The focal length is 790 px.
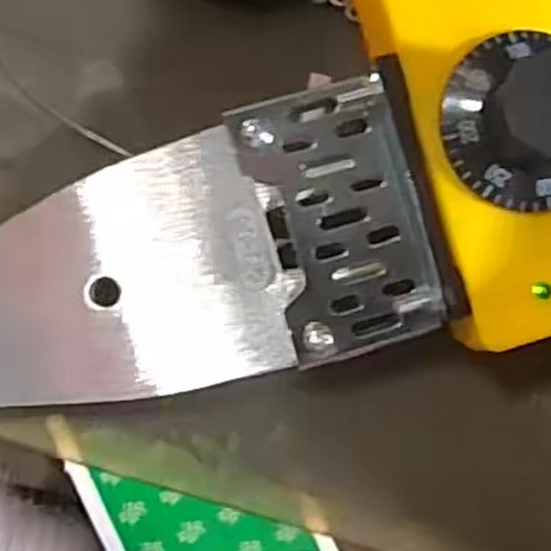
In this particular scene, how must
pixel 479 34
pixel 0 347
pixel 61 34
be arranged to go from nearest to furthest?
pixel 479 34, pixel 0 347, pixel 61 34

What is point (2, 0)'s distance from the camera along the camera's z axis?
0.26 meters

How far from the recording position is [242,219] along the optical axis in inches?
9.10

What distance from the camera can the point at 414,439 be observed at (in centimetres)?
24.9

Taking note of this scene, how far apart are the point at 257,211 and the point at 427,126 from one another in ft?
0.18

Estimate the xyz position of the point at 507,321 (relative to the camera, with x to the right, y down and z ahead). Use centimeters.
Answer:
(6.4, 1.3, 21.4)

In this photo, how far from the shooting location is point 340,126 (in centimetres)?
22.8

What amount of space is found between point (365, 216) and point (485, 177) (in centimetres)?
3.7

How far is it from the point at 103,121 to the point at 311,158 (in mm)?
71

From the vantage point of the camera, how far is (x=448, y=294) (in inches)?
8.44

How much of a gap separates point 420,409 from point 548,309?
0.189 ft

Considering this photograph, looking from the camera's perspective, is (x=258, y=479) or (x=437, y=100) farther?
(x=258, y=479)

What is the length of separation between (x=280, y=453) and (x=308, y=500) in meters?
0.02

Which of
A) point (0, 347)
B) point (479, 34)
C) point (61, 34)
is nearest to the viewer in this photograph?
point (479, 34)

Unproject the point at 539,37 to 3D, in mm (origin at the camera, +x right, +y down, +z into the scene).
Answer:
(73, -66, 212)

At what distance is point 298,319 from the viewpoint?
0.23 meters

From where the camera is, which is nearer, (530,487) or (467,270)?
(467,270)

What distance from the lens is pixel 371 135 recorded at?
0.747 feet

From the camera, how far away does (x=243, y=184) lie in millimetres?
231

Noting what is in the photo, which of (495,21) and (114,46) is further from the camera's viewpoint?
(114,46)

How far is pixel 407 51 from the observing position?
21.4 centimetres

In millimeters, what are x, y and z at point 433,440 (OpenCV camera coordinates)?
(50, 53, 249)

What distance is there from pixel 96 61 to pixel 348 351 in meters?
0.12
